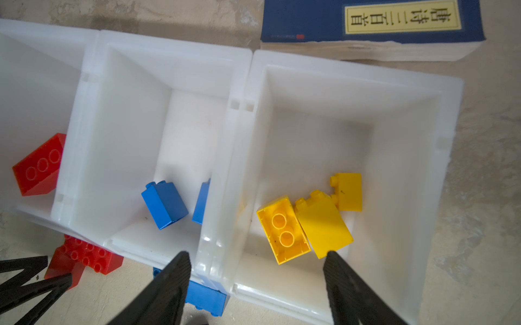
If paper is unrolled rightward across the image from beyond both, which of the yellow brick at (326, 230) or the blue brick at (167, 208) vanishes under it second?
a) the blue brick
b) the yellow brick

b

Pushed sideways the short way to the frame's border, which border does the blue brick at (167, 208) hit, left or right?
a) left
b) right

a

